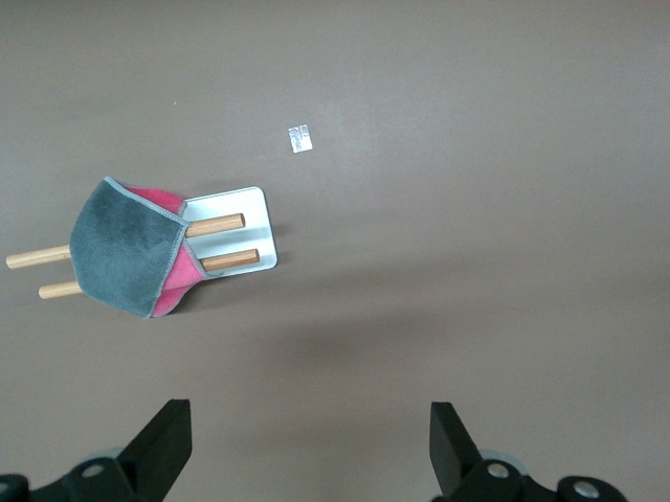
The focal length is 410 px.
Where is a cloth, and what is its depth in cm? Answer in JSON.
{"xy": [136, 264], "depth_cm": 40.5}
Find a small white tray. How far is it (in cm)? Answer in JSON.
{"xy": [247, 201], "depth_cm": 51.6}
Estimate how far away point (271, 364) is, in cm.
54.9
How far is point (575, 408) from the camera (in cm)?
55.2
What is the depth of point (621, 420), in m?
0.554
